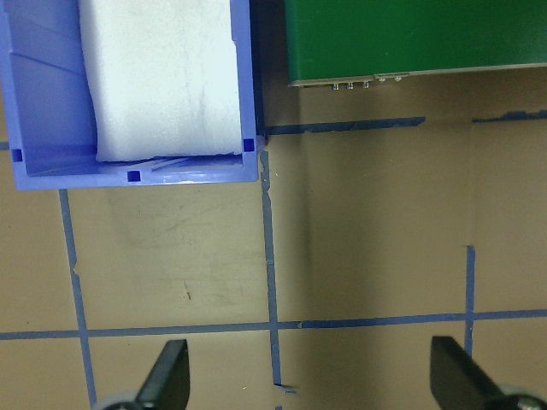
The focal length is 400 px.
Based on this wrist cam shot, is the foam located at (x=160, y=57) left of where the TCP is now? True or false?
true
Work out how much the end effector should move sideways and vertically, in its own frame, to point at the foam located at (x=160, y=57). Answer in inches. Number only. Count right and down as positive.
(-5.3, -7.2)
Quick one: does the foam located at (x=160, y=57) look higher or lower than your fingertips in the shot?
higher
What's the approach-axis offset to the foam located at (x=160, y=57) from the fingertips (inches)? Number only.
10.7
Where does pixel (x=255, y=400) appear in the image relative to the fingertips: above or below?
below
